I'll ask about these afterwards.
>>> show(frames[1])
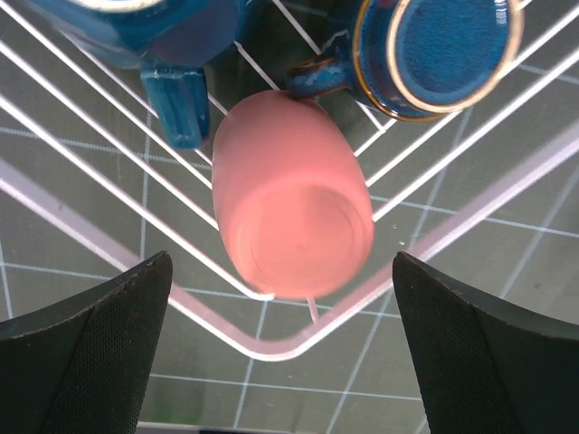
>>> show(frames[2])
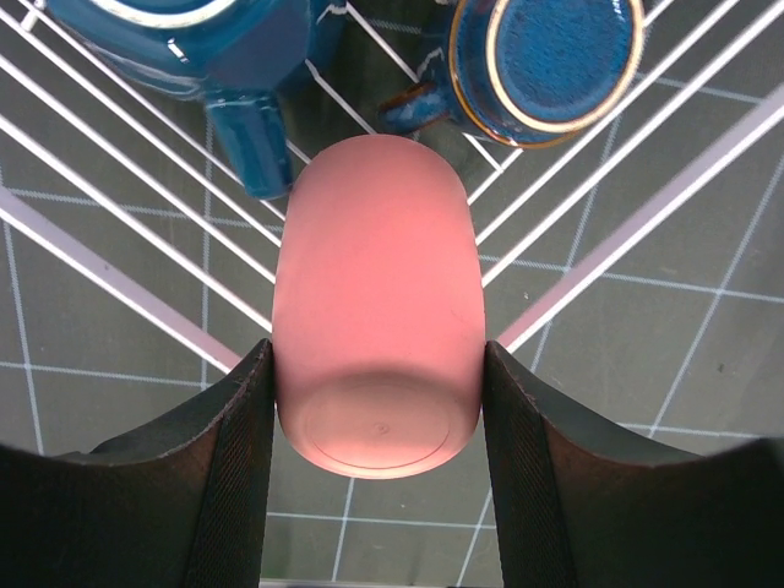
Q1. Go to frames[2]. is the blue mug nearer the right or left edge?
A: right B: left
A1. B

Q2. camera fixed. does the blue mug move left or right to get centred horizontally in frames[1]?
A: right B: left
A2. B

